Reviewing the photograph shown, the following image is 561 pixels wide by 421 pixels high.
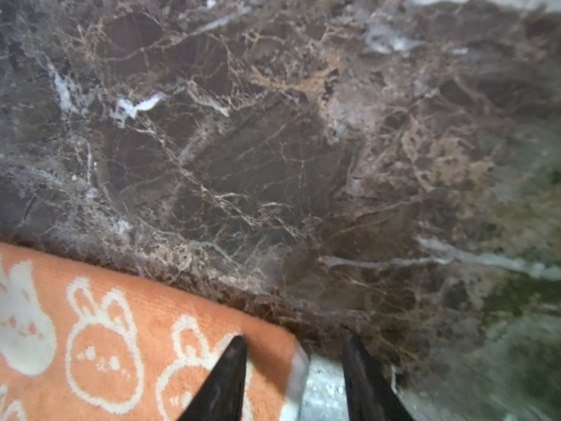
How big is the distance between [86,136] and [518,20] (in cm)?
18.8

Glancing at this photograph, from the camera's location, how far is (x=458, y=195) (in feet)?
0.27

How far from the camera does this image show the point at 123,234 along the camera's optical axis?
0.13 metres

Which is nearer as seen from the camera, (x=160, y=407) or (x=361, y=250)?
(x=361, y=250)

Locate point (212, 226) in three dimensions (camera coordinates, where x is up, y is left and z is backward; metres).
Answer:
(-0.007, 0.030, -0.111)

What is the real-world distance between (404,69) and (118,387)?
181 mm

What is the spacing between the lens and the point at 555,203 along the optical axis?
7.4 centimetres

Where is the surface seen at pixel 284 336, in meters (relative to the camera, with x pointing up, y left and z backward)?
(-0.049, -0.002, -0.100)

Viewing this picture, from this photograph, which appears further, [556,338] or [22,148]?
[22,148]

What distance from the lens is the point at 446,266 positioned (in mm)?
84

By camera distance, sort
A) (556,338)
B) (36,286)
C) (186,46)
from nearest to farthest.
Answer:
1. (556,338)
2. (186,46)
3. (36,286)

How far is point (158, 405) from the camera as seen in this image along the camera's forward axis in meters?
0.11

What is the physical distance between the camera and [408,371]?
9.0 centimetres

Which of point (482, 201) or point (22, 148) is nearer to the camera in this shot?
point (482, 201)

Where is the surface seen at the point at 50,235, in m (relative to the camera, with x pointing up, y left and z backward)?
(-0.013, 0.128, -0.142)

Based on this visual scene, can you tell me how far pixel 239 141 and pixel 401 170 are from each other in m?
0.07

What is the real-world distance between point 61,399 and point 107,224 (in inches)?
3.55

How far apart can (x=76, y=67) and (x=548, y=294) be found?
0.734 ft

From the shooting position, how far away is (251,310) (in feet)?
0.35

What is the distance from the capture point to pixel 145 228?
12.2 centimetres

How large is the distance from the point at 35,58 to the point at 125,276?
0.399ft

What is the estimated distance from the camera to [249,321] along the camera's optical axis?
0.342 feet

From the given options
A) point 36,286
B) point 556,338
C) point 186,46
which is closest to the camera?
point 556,338
